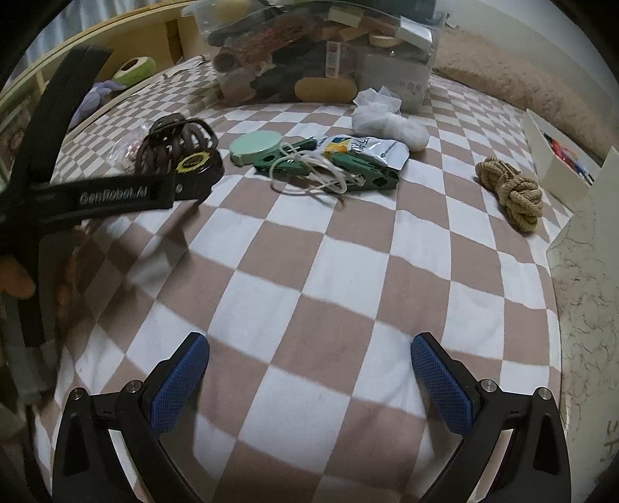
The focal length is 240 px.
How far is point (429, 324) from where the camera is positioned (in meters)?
0.104

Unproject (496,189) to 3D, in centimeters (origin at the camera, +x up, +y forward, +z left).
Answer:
(6.8, 15.6, -16.3)

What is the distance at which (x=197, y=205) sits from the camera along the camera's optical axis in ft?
0.521

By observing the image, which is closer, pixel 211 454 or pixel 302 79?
pixel 211 454

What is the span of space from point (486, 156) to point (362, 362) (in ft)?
0.883

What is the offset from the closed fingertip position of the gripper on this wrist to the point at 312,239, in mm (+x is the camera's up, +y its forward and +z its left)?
(52, 6, 0)

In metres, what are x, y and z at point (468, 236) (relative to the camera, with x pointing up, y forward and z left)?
(0.020, 0.133, -0.104)

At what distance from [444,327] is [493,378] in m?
0.040

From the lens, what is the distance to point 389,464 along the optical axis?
6.9cm

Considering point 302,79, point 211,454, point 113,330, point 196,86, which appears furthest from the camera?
point 196,86

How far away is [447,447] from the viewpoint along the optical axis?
0.227 feet

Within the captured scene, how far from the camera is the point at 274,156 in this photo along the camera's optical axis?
168mm

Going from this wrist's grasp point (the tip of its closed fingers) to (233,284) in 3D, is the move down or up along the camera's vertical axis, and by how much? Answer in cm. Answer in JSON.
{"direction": "up", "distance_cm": 2.7}

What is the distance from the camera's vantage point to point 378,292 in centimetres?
11.5

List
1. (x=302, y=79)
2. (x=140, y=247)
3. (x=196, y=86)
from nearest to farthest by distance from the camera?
(x=140, y=247), (x=302, y=79), (x=196, y=86)

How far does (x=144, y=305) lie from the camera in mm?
113

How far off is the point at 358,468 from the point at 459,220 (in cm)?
15.8

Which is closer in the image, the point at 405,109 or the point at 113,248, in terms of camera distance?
the point at 113,248

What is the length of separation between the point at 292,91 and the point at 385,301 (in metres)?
0.332

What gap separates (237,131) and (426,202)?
0.708 ft

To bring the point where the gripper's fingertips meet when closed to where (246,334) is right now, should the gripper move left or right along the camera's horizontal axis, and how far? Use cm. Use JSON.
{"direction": "left", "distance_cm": 3.1}

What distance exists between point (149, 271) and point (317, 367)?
4.58 inches

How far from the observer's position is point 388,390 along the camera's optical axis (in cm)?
8.8

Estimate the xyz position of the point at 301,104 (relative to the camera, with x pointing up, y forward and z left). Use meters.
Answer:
(0.229, 0.281, 0.014)

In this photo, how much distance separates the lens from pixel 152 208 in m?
0.098

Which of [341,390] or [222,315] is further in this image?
[222,315]

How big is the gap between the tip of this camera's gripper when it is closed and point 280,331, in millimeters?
29
